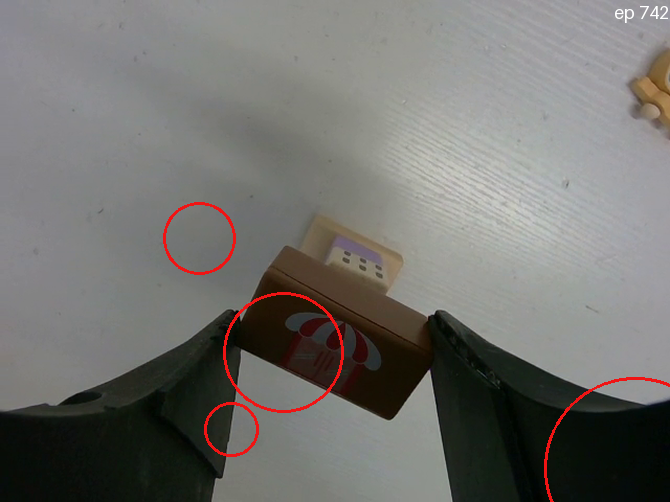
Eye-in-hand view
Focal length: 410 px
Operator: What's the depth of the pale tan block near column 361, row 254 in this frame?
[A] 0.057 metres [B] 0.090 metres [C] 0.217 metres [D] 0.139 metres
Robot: [C] 0.217 metres
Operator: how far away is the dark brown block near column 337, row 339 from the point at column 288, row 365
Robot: 0.020 metres
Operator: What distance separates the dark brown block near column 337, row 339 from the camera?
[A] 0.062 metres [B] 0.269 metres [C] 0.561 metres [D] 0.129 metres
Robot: [D] 0.129 metres
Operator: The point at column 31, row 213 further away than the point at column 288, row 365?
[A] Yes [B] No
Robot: [A] Yes
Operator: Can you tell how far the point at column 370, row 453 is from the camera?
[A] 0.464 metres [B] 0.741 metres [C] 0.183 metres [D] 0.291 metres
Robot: [D] 0.291 metres
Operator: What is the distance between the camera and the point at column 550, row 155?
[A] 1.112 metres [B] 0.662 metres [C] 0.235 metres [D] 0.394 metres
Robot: [C] 0.235 metres
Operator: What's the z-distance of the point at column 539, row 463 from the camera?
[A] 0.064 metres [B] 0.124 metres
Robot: [A] 0.064 metres
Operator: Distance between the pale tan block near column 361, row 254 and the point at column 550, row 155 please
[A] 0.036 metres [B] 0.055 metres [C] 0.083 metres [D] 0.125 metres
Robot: [D] 0.125 metres
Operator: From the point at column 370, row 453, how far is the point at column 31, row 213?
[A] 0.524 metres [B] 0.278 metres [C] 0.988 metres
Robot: [B] 0.278 metres
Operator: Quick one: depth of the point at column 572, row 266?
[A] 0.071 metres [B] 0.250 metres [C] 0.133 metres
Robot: [B] 0.250 metres
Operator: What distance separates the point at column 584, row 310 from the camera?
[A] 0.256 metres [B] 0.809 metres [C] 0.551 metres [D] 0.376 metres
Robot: [A] 0.256 metres
